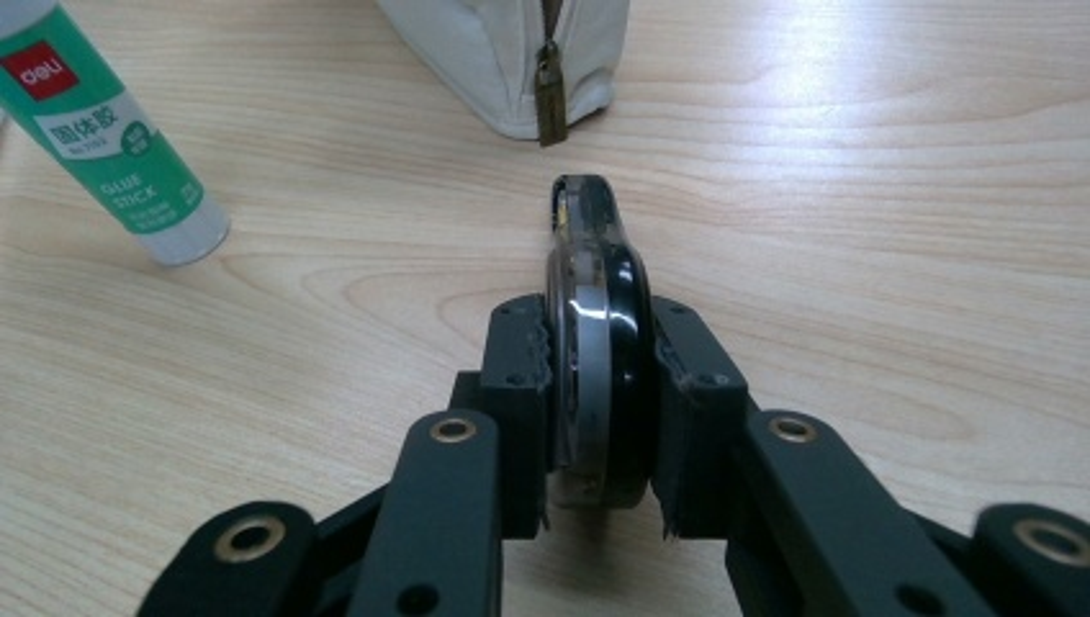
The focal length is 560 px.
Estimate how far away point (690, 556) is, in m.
0.11
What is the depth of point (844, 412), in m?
0.12
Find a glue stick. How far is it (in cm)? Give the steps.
Position in the image: (65, 98)
Opposite edges: (60, 162), (135, 103)
Apparent size = sqrt((135 - 60)^2 + (162 - 103)^2) = 95 px
Real size: about 2.3 cm
Depth = focal length * real size / apparent size = 560 * 2.3 / 95 = 13.6 cm
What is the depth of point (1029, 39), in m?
0.19
